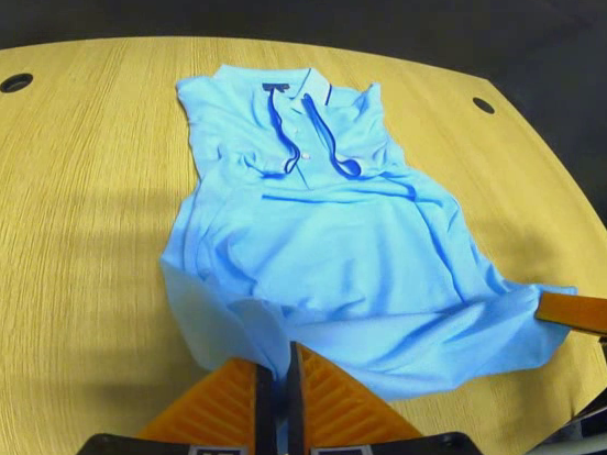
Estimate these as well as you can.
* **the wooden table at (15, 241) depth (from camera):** 9.7 inches
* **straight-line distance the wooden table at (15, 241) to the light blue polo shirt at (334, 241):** 12.0 inches
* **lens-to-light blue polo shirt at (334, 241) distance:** 12.9 inches
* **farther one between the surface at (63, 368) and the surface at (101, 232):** The surface at (101, 232)
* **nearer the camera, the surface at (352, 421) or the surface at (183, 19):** The surface at (352, 421)
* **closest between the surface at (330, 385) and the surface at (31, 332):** The surface at (330, 385)
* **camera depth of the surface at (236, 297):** 10.7 inches
